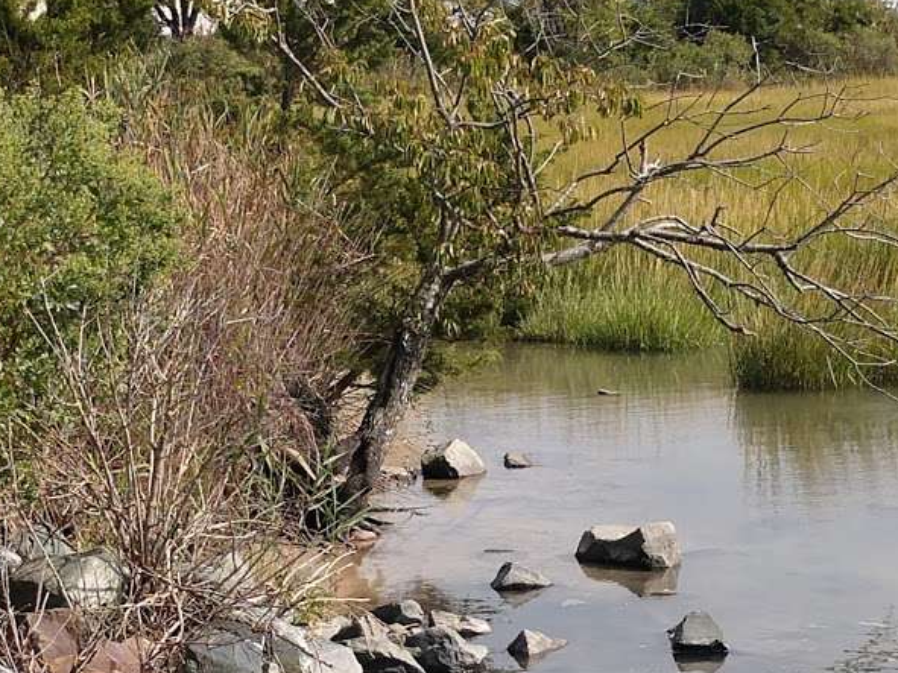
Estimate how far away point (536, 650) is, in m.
7.72
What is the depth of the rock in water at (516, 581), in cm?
872.7
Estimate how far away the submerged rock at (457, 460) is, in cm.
1134.4
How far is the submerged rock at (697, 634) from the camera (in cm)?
760.2
